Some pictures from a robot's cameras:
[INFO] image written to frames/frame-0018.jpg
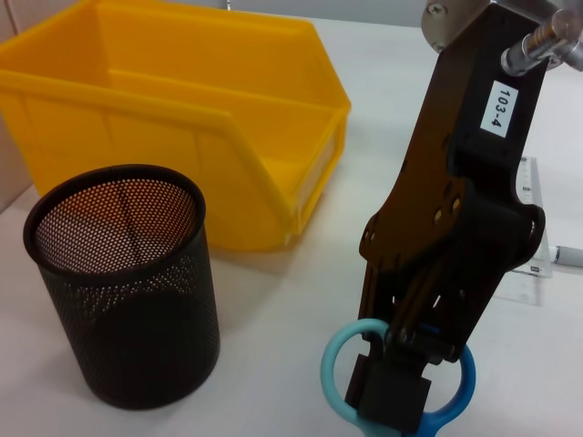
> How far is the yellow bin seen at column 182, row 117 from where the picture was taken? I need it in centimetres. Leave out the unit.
31.5
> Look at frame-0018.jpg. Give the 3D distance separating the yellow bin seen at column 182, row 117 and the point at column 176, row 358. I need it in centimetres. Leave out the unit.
13.2
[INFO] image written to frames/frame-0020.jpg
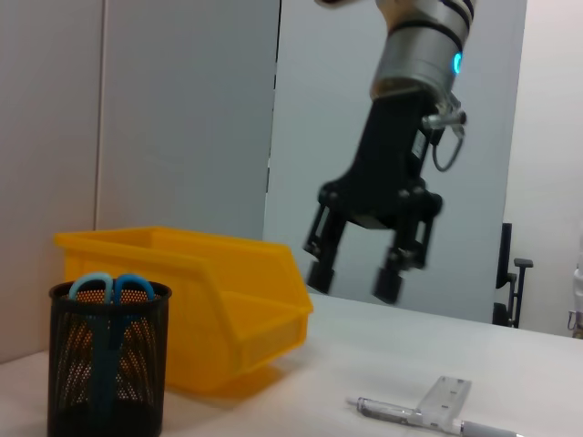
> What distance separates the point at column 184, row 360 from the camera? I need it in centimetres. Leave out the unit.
48.1
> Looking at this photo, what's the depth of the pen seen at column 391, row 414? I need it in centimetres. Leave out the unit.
45.7
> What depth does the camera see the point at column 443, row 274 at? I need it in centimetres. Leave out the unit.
93.9
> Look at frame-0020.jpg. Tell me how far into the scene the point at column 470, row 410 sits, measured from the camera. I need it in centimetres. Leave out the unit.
49.3
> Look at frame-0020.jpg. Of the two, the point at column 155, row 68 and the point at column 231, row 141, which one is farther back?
point at column 231, row 141
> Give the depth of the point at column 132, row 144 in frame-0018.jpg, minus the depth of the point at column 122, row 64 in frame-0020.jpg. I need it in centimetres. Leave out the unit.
-28.1
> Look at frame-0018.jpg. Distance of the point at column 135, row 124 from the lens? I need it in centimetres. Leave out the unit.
33.4
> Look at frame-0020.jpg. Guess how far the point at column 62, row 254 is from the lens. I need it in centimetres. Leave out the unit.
57.6
